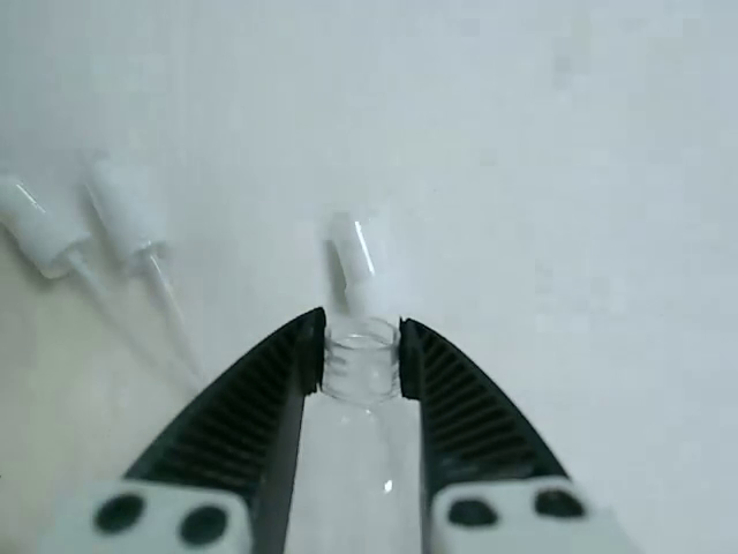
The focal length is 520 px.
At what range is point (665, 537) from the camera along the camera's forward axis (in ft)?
0.82

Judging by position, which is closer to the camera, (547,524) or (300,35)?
(547,524)

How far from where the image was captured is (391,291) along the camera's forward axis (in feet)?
0.78

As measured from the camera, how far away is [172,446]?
0.298 ft

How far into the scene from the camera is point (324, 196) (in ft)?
0.78

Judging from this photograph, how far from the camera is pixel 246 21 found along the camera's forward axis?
236 millimetres

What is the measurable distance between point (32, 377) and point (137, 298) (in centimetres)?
5.1

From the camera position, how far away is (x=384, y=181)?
242mm

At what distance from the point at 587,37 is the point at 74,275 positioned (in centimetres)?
26.4

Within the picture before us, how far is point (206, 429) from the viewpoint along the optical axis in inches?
3.76

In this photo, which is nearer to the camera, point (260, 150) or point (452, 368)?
point (452, 368)

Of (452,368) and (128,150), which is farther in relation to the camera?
(128,150)

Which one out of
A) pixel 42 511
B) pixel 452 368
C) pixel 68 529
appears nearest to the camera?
pixel 68 529

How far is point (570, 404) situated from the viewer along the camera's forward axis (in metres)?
0.25

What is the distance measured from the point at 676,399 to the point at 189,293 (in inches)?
9.32

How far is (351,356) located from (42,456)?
15.7cm

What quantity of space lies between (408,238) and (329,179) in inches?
1.79

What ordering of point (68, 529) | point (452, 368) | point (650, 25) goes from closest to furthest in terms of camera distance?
point (68, 529) → point (452, 368) → point (650, 25)

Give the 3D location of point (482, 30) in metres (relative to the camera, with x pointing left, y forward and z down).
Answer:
(-0.058, 0.254, -0.115)

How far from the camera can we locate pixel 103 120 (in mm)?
223

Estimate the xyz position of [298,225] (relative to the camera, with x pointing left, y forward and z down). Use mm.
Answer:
(29, 234, -20)

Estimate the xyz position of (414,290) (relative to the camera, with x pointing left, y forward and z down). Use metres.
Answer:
(-0.024, 0.240, 0.009)
